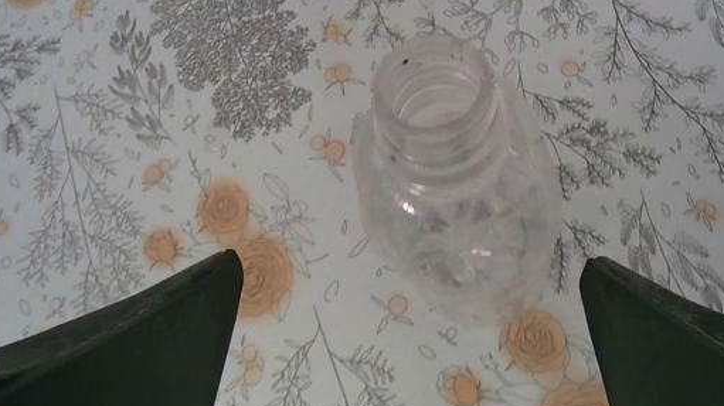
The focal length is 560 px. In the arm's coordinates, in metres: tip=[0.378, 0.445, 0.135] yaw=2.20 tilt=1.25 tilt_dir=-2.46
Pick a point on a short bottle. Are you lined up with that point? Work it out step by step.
Short bottle: at (452, 164)
Going straight down, the gripper lands at: (456, 330)
Gap right in the image ≈ 0.015 m
Gap up in the image ≈ 0.017 m
Image right, in the arm's axes = (cos(yaw), sin(yaw)) = (cos(2.20), sin(2.20)) = (-0.589, 0.808)
Image up, in the arm's axes = (-sin(yaw), cos(yaw)) = (-0.808, -0.589)
Move = gap right × image right + gap up × image up = 0.015 × (-0.589, 0.808) + 0.017 × (-0.808, -0.589) = (-0.023, 0.002) m
Goal = tip + move = (0.378, 0.445) + (-0.023, 0.002) = (0.355, 0.447) m
Length of the move = √((-0.023)² + 0.002²) = 0.023 m
Lined up (within 0.02 m)? 0.023 ≥ 0.02, so no
